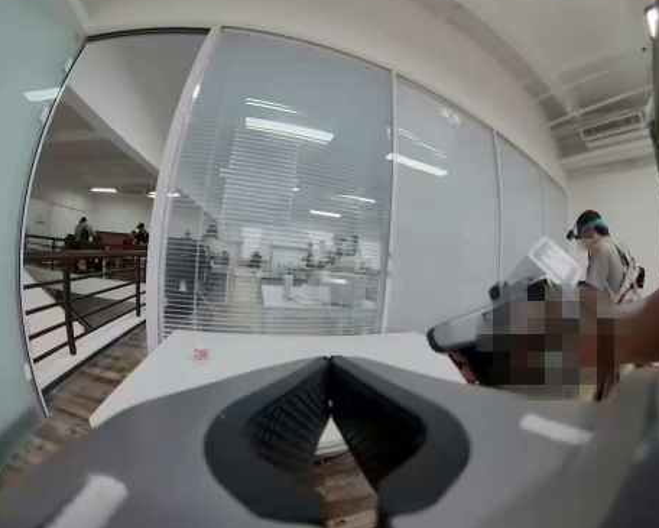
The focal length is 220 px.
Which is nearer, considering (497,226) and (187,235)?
(187,235)

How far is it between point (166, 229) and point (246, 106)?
68.2cm

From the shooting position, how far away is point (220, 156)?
84.1cm

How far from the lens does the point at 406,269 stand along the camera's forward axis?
1140 millimetres

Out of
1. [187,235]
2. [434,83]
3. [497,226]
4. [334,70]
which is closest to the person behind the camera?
[187,235]

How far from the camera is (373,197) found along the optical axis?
3.515 ft

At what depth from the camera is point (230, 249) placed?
886mm

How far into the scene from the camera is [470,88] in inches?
53.66

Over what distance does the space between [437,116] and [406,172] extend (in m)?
0.579

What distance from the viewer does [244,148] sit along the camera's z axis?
0.872m

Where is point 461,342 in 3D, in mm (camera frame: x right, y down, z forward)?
(116, 70, 171)

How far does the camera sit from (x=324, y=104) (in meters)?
0.970

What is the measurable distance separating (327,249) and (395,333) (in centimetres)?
57.2

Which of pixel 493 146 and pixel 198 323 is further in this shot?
pixel 493 146

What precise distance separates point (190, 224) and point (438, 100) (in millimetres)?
1747

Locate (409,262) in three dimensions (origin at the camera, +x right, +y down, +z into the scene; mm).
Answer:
(435, -6, 1144)

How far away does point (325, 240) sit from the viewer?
3.307ft

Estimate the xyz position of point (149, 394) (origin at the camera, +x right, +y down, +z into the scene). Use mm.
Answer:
(-416, 311, 378)

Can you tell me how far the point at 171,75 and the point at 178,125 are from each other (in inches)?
82.13

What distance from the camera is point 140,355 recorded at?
168.0 centimetres

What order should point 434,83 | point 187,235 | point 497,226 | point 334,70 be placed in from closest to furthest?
point 187,235 < point 334,70 < point 434,83 < point 497,226

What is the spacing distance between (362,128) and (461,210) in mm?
827

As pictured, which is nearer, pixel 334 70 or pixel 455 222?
pixel 334 70
